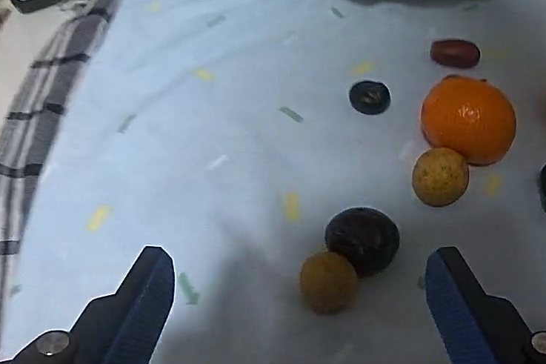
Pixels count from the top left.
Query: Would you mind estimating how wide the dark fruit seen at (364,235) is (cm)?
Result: Around 2.9 cm across.
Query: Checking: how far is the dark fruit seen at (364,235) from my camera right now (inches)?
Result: Maybe 6.8 in.
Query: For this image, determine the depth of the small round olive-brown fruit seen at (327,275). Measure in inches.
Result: Looks like 6.4 in.
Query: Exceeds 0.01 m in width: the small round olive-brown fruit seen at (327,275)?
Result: Yep.
